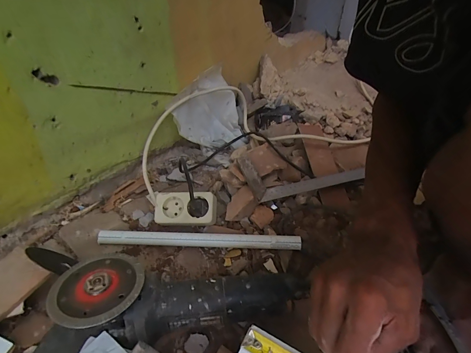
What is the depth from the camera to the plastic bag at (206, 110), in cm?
65.5
